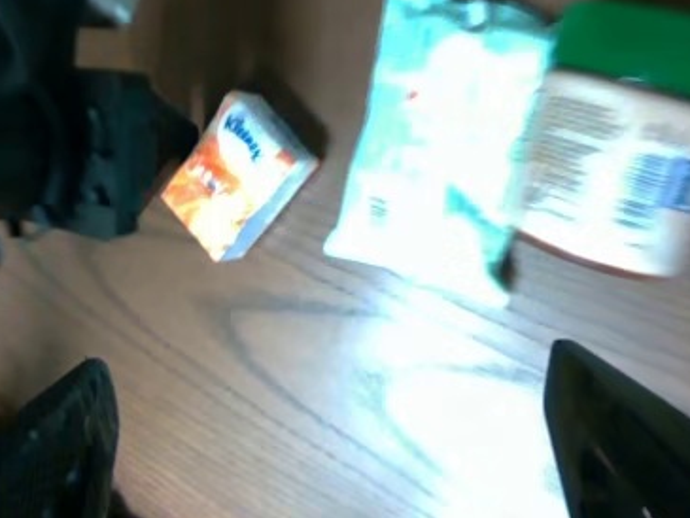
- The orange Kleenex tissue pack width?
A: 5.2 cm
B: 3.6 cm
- A
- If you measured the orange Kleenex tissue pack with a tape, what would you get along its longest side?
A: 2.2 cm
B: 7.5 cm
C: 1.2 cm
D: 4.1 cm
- B
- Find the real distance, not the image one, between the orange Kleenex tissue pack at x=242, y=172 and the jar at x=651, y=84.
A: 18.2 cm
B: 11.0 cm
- A
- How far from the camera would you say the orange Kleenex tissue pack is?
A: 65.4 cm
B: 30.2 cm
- B
